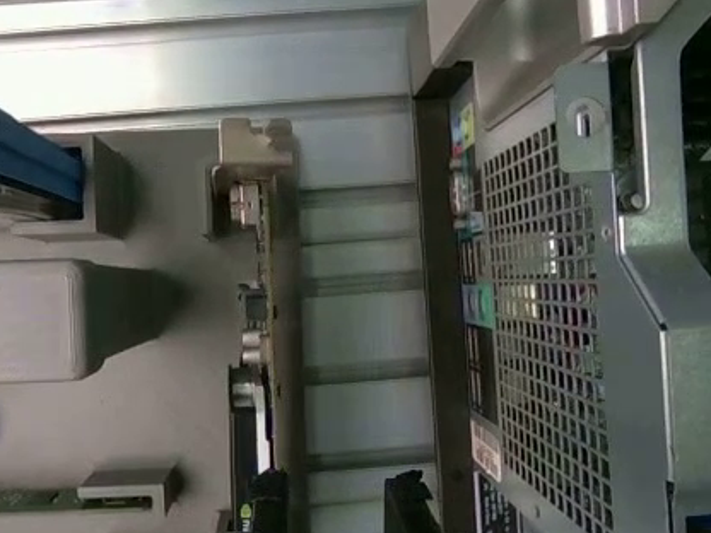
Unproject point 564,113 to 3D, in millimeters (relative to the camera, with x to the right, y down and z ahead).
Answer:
(46, -34, 154)

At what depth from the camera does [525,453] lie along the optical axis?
22.6 centimetres

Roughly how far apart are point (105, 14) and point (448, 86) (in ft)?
0.51

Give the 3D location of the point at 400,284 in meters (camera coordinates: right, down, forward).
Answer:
(0.020, 0.008, 0.305)

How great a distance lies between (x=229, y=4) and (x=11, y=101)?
0.353ft

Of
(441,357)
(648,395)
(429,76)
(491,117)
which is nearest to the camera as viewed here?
(648,395)

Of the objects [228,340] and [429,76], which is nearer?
[429,76]

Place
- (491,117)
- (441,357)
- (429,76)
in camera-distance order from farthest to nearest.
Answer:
(441,357), (429,76), (491,117)

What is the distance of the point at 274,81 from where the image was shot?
30.2 centimetres

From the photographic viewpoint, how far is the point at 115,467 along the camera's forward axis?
0.29 meters

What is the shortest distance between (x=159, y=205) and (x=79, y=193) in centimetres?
4.8

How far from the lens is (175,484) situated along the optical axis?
0.942ft

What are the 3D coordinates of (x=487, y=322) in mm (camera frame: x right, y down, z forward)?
(50, 21, 260)

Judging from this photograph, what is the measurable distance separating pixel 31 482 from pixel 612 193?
0.26m

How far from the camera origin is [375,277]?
0.30 metres

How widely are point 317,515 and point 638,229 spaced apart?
0.676 ft

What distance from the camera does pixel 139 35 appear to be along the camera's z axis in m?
0.30

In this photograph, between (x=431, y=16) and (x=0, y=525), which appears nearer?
(x=431, y=16)

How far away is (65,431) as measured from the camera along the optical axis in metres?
0.28

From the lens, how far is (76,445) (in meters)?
0.28

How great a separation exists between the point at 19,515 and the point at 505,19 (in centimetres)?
26.3

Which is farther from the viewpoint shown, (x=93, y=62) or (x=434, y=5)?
(x=93, y=62)

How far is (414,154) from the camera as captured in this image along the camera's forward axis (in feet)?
1.00
